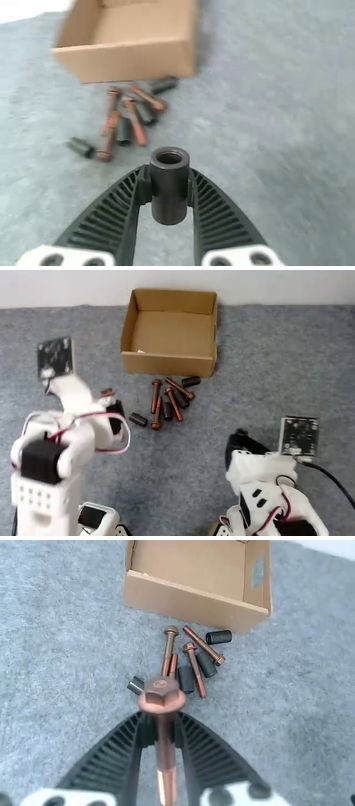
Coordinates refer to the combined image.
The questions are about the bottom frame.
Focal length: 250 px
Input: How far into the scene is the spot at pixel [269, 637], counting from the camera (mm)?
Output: approximately 401 mm
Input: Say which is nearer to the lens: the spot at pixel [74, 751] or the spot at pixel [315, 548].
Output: the spot at pixel [74, 751]
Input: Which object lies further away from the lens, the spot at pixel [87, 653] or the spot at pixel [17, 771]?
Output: the spot at pixel [87, 653]
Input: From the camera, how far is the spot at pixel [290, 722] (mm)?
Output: approximately 369 mm
